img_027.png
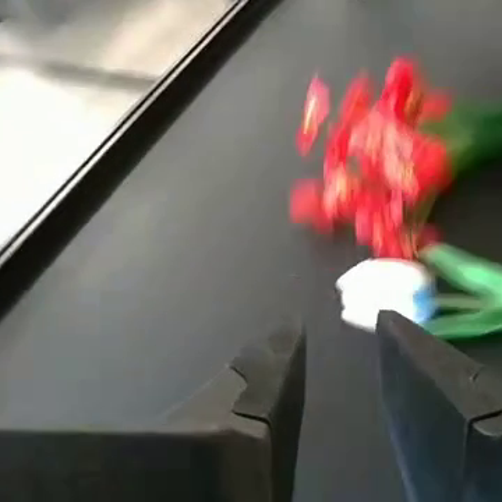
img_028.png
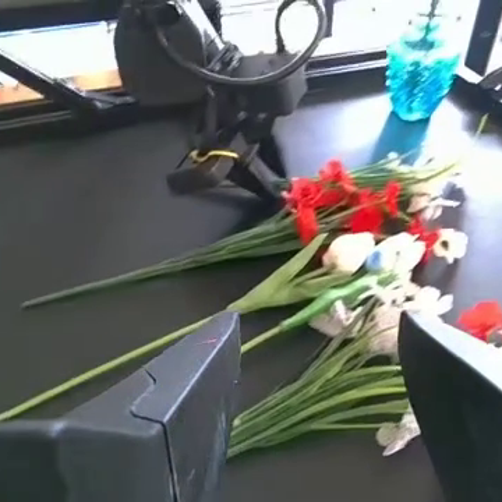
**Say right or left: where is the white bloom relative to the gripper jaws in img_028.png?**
Right

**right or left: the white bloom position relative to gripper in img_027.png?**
Right

